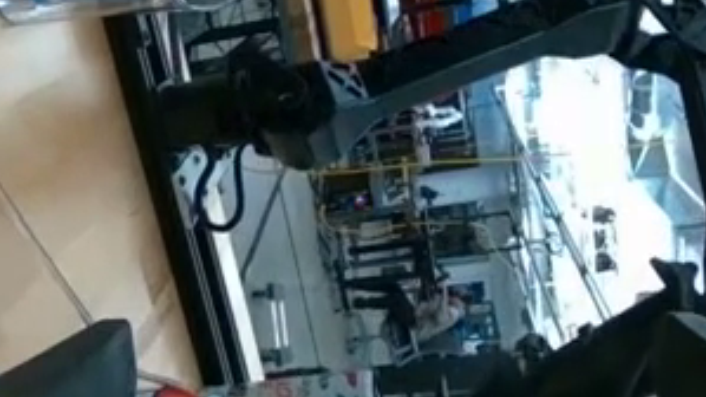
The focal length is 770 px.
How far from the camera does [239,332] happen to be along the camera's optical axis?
65.1 centimetres

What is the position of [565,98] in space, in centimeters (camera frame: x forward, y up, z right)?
(417.2, 52.8, 112.2)

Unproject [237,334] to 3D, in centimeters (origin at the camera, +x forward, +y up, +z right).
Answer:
(65.0, -11.7, -10.0)

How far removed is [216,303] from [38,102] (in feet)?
0.887

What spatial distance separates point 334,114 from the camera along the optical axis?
0.587 metres

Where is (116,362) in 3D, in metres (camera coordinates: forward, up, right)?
(0.096, -0.021, -0.030)

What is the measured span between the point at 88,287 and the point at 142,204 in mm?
98

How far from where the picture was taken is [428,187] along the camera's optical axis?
161.95 inches

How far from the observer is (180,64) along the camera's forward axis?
1.890 feet

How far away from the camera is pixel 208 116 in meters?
0.592

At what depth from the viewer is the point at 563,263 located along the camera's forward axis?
4.085 meters

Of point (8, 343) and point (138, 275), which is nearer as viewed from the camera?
point (8, 343)

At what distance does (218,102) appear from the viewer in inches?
23.75

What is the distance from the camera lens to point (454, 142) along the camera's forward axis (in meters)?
4.172

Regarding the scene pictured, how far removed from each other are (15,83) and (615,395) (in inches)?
15.92

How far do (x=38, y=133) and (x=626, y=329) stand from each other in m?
0.393

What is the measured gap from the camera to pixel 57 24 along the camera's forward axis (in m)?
0.423

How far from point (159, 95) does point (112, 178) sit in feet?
0.292

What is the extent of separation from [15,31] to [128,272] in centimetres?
16.3
